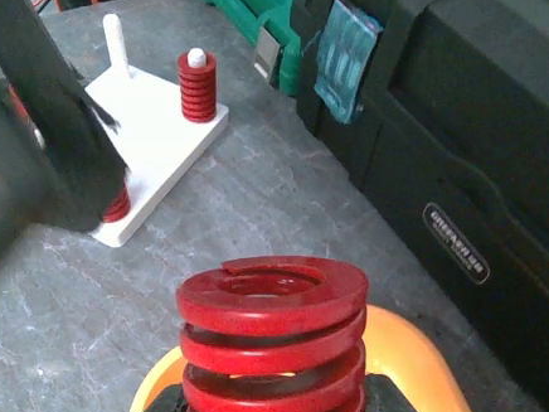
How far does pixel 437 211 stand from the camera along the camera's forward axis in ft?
1.034

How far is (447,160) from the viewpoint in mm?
281

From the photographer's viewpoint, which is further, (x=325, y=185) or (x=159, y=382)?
(x=325, y=185)

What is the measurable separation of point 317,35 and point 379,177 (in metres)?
0.108

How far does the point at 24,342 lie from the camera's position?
299 mm

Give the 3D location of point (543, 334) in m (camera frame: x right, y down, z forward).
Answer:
(0.148, 0.071, 0.267)

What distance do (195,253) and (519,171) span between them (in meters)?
0.212

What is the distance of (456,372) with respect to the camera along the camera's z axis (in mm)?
313

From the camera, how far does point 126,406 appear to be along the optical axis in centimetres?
28.1

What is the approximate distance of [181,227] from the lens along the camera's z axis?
36.2 cm

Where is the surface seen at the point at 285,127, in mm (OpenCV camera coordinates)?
(9, -68, 434)

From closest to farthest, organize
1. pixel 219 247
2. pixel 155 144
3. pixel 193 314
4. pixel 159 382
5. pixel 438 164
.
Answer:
pixel 193 314, pixel 159 382, pixel 438 164, pixel 219 247, pixel 155 144

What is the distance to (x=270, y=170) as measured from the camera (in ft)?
1.323

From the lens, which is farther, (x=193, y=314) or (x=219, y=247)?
(x=219, y=247)

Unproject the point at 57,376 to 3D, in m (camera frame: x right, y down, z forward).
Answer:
(-0.133, 0.104, 0.288)

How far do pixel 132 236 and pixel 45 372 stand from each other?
0.358 feet

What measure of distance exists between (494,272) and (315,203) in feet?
0.471

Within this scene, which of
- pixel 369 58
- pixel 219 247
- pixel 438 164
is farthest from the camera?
pixel 219 247

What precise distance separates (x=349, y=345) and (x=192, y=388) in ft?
0.082

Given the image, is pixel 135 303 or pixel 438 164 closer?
pixel 438 164

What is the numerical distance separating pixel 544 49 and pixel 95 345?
297 mm

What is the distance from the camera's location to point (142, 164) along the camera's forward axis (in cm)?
38.1

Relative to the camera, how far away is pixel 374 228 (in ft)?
1.235
